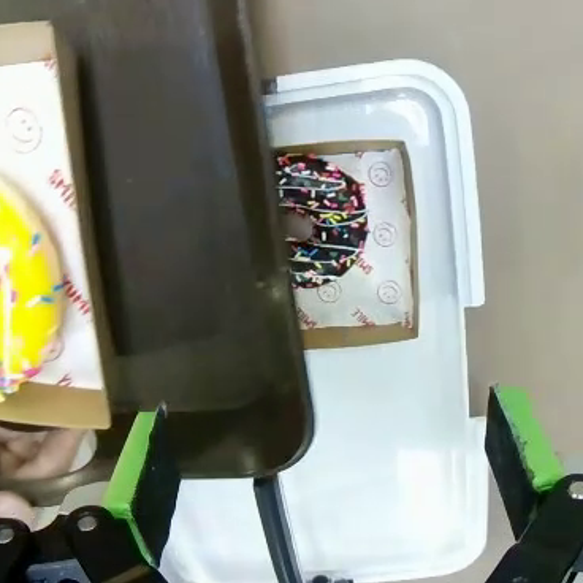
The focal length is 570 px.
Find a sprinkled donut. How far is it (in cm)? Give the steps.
Position in the image: (319, 192)
Opposite edges: (314, 156), (335, 278)
Apparent size = √((335 − 314)² + (278 − 156)²) = 124 px
True size ≈ 8.4 cm
Depth = focal length × true size ÷ apparent size = 570 × 8.4 ÷ 124 = 38.6 cm
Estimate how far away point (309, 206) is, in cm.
37.9
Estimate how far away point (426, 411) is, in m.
0.45
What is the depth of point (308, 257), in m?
0.39
